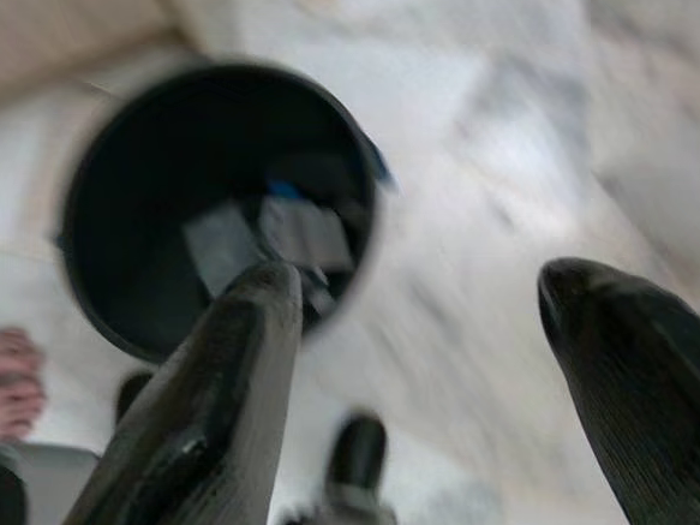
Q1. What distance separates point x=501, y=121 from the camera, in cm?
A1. 72.1 centimetres

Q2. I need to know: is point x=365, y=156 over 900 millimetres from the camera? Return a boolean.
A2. false

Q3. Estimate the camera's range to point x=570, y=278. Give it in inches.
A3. 3.4 inches

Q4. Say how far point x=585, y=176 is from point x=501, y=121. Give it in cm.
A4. 14.5 centimetres

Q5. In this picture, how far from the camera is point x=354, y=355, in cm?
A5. 66.8 centimetres

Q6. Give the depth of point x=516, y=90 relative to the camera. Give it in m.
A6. 0.729 metres

